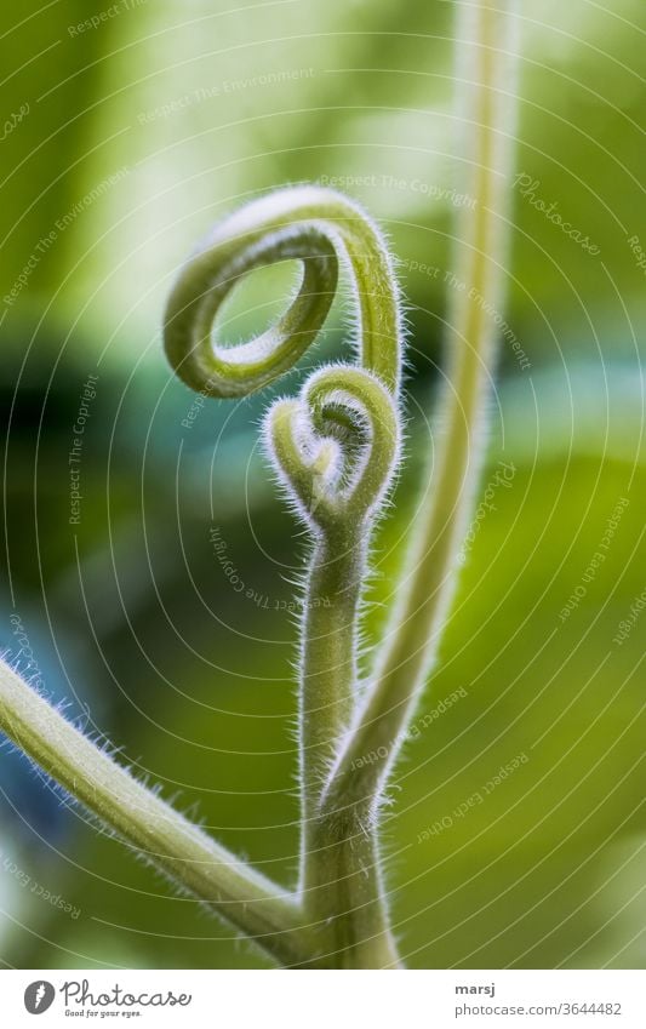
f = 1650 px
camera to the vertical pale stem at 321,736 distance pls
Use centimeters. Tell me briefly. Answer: Roughly 8.8 cm.
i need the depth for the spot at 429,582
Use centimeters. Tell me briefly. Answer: 8.9 cm from the camera.
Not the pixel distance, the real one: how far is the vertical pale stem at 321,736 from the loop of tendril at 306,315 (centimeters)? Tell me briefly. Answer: About 2.4 cm.
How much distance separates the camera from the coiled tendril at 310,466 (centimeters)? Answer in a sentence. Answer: It's 8.9 cm away.
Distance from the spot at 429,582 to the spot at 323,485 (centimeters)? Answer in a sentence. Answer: That's roughly 0.8 cm.
